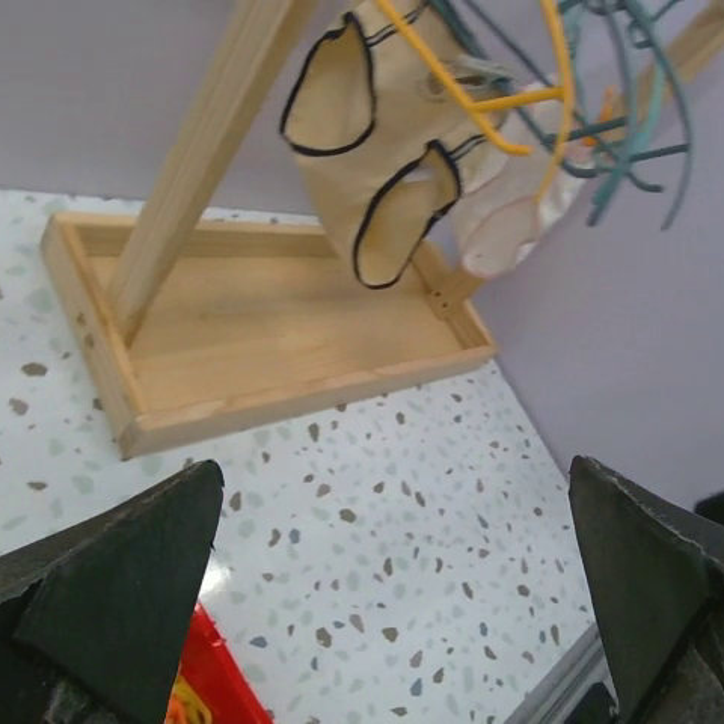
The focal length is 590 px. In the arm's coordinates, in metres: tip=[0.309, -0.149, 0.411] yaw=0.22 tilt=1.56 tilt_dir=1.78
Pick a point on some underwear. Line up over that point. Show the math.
Underwear: at (374, 151)
Where the gripper would land: (44, 718)
Gap right in the picture ≈ 0.057 m
Gap up in the picture ≈ 0.410 m
Picture right, in the arm's axes = (cos(yaw), sin(yaw)) = (cos(0.22), sin(0.22)) = (0.976, 0.218)
Picture up, in the arm's axes = (-sin(yaw), cos(yaw)) = (-0.218, 0.976)
Move = gap right × picture right + gap up × picture up = 0.057 × (0.976, 0.218) + 0.410 × (-0.218, 0.976) = (-0.034, 0.413) m
Target = tip + move = (0.309, -0.149) + (-0.034, 0.413) = (0.275, 0.264) m
Length of the move = √((-0.034)² + 0.413²) = 0.414 m
Already lined up (within 0.02 m)? 0.414 ≥ 0.02, so no
